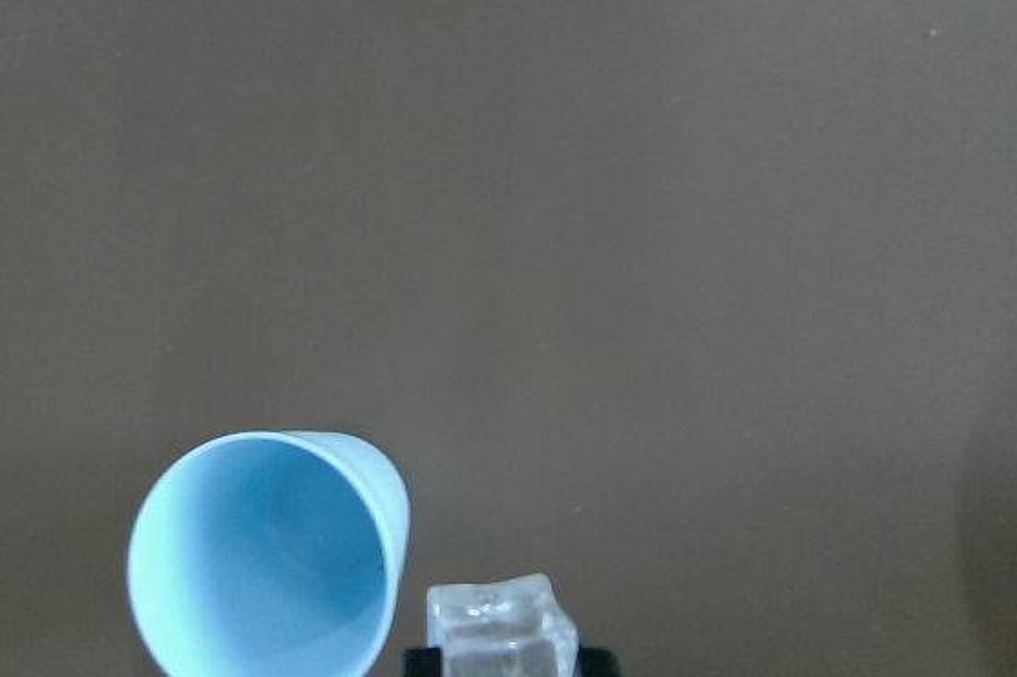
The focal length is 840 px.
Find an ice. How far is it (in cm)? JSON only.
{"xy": [499, 630], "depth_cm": 16.7}
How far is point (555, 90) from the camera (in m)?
0.320
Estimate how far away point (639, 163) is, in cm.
31.2
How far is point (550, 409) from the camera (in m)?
0.307
